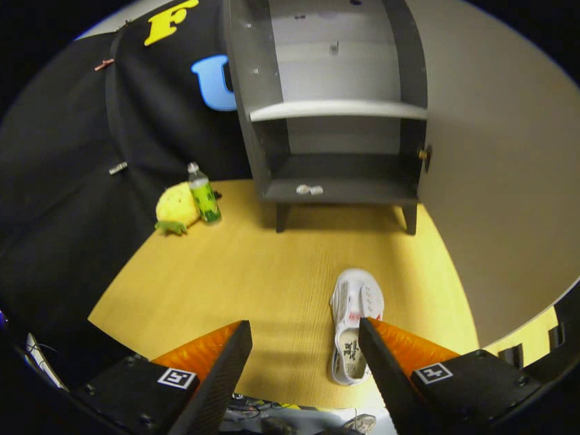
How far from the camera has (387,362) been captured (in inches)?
2.93

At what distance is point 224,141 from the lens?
740 millimetres

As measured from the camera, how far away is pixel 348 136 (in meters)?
0.630

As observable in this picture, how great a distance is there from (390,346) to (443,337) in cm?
30.7

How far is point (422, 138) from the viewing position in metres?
0.364

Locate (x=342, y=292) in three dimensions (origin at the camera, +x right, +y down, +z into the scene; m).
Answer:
(0.086, 0.143, 0.348)

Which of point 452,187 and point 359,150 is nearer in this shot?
point 452,187

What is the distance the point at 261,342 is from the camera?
316 millimetres

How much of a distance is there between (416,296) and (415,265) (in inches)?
3.36

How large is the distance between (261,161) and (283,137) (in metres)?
0.197

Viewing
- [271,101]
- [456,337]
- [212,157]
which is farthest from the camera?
[212,157]

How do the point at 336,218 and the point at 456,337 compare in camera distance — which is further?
the point at 336,218

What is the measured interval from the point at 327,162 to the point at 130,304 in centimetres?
67.5

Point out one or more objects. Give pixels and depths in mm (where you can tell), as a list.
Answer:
- shoe cabinet [333,112]
- white shoe [353,321]: 291 mm
- table [244,276]: 449 mm
- green bottle [203,195]: 571 mm
- yellow plush toy [176,209]: 593 mm

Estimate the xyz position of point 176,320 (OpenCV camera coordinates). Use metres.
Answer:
(-0.232, 0.229, 0.362)

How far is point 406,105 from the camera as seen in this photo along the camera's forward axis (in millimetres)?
396

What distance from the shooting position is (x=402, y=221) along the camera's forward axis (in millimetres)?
524

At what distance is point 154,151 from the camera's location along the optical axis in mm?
723
